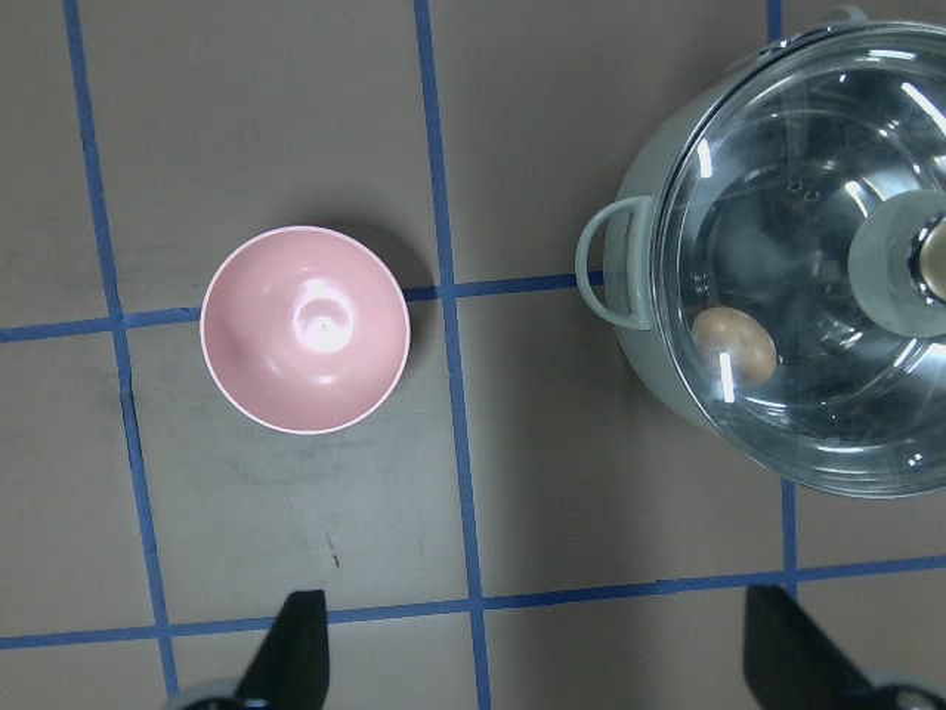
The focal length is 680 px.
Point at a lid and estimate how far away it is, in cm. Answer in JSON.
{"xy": [800, 284], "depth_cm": 45.2}
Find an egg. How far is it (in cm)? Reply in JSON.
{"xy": [725, 329], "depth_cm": 42.2}
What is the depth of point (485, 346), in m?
0.498
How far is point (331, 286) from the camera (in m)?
0.486
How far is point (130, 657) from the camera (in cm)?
52.6
